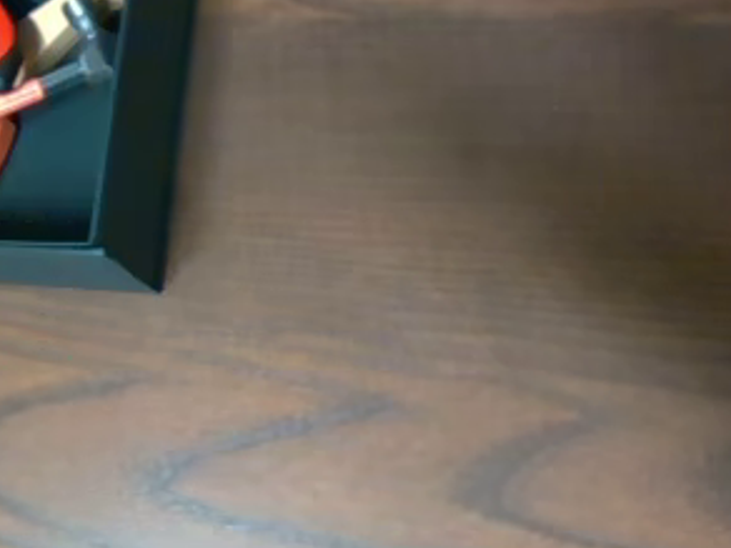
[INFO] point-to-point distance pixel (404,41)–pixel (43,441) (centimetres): 25
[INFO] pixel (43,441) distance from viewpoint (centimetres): 34
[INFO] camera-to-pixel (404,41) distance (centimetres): 39
